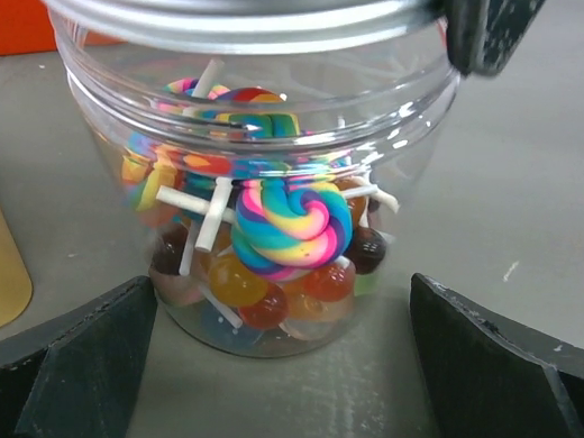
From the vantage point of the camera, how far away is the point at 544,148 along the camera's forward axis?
0.678ft

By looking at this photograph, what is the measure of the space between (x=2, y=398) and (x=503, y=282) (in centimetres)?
15.6

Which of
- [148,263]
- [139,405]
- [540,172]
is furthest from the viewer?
[540,172]

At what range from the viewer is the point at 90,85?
8.7cm

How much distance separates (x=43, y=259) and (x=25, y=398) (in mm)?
98

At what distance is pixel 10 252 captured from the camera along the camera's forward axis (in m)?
0.143

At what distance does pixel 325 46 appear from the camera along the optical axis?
6.1 centimetres

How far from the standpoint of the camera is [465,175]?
194mm

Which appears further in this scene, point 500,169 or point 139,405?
point 500,169

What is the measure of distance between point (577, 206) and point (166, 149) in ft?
0.576

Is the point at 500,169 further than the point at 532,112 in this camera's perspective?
No

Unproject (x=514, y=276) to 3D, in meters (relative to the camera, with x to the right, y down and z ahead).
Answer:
(0.083, 0.021, 0.164)

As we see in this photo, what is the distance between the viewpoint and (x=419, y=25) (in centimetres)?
6.6

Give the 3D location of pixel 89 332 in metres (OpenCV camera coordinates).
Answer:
(-0.047, 0.026, 0.098)

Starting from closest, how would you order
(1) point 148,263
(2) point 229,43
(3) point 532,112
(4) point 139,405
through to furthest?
(2) point 229,43 < (4) point 139,405 < (1) point 148,263 < (3) point 532,112

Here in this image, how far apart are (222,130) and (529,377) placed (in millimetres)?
71

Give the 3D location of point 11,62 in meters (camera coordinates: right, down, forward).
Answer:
(-0.150, -0.084, 0.229)

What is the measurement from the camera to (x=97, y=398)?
102mm

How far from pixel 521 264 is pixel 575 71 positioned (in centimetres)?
14.3

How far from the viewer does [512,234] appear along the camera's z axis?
0.577 ft

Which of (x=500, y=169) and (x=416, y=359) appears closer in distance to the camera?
(x=416, y=359)

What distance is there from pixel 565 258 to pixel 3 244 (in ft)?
0.664

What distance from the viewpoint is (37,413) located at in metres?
0.077
